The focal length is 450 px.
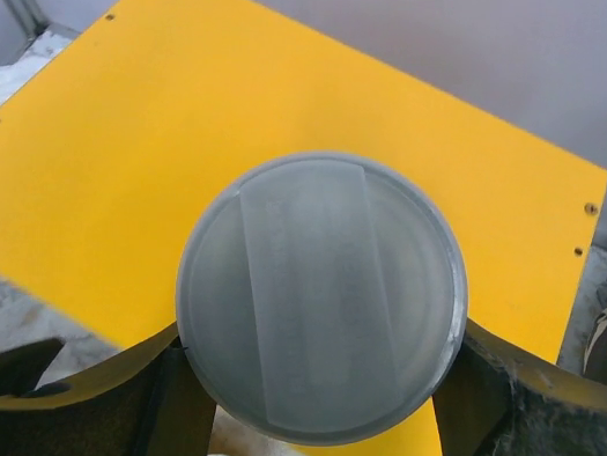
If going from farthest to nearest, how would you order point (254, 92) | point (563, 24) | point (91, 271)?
point (563, 24)
point (254, 92)
point (91, 271)

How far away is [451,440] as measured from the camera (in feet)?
0.346

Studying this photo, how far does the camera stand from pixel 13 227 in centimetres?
24.3

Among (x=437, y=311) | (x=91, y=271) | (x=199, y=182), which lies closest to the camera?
(x=437, y=311)

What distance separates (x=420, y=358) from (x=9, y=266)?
22.1cm

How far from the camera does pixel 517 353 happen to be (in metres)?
0.089

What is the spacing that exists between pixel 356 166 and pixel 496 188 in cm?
19.5

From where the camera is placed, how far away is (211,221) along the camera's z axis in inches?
4.29

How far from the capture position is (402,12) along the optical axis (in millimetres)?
498

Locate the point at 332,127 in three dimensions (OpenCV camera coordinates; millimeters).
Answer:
(18, -62, 282)

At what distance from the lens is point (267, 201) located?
4.20 inches

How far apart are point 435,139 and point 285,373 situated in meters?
0.223

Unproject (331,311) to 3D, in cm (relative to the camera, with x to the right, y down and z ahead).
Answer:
(0.6, 1.9, 10.0)

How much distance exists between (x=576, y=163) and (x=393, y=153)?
121mm

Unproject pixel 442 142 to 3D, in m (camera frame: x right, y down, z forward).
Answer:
(0.088, -0.054, 0.283)

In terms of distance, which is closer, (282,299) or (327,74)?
(282,299)

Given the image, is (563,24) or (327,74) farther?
(563,24)

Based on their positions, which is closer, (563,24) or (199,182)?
(199,182)

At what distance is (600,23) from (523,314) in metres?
0.346

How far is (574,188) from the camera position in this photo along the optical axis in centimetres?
27.6

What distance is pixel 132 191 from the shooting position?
0.254 m

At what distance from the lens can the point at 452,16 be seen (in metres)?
0.477

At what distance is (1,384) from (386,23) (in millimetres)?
501
